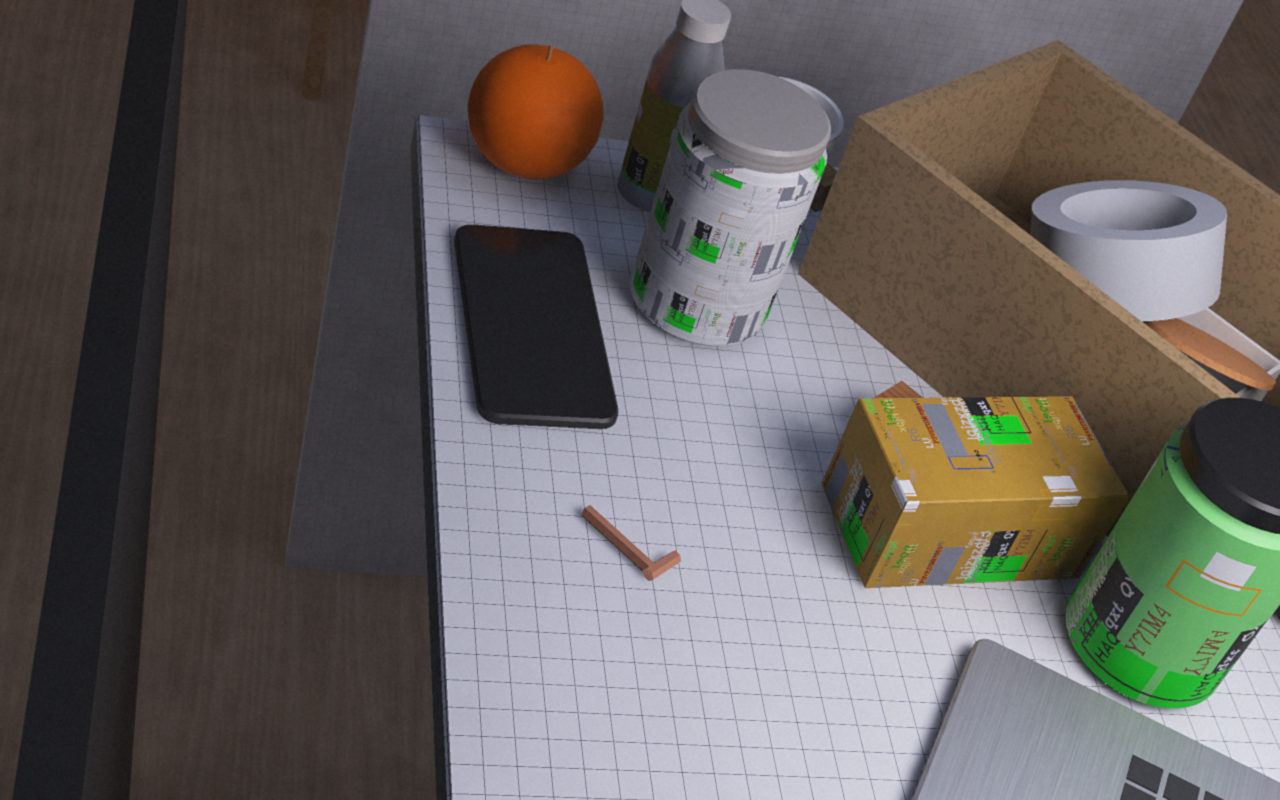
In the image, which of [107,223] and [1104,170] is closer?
[107,223]

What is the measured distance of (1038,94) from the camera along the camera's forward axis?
3.789 ft

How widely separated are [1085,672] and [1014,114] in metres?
0.396

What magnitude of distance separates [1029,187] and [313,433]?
0.830 meters

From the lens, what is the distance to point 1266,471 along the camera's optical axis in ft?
2.734

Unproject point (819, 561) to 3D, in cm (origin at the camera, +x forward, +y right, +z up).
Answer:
(93.4, 9.4, -8.4)

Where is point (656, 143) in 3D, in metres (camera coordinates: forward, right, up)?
(1.083, 0.010, 0.155)

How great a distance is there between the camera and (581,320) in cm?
101.4

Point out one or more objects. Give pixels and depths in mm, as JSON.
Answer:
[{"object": "hex key", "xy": [629, 547], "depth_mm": 900}]

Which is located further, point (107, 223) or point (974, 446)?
point (974, 446)

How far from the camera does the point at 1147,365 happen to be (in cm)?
94.1

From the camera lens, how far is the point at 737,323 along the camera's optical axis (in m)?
1.022

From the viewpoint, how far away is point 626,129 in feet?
5.065

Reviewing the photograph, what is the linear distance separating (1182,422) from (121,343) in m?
0.545

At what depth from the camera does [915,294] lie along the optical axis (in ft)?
3.418

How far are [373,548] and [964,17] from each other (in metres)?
0.827

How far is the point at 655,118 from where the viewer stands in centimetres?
107.4

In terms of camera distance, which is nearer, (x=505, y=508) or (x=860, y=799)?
(x=860, y=799)
